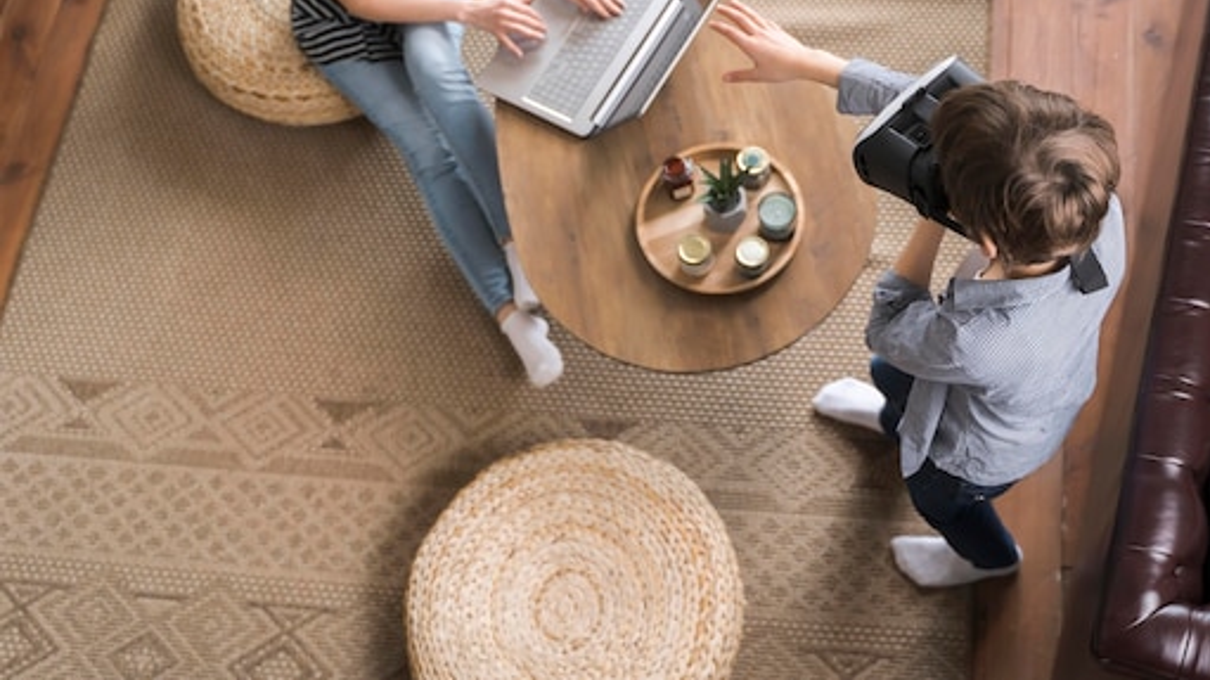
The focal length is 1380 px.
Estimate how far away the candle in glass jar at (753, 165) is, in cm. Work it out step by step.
Edge pixels: (753, 145), (753, 190)
Physical size ≈ 7.4 cm
Size in the image = 190 - 145 = 45 px
Depth = focal length × physical size / size in the image = 1380 × 7.4 / 45 = 226.9 cm
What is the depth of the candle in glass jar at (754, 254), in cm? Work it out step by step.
Edge pixels: (752, 235), (752, 277)
Physical size ≈ 6.8 cm
Size in the image = 277 - 235 = 42 px
Depth = focal length × physical size / size in the image = 1380 × 6.8 / 42 = 223.4 cm
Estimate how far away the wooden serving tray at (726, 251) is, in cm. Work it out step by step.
Edge pixels: (633, 219), (806, 219)
Physical size ≈ 28.9 cm
Size in the image = 806 - 633 = 173 px
Depth = focal length × physical size / size in the image = 1380 × 28.9 / 173 = 230.5 cm
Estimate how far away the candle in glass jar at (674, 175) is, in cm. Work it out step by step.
Edge pixels: (676, 155), (676, 200)
Physical size ≈ 7.5 cm
Size in the image = 200 - 155 = 45 px
Depth = focal length × physical size / size in the image = 1380 × 7.5 / 45 = 230.0 cm
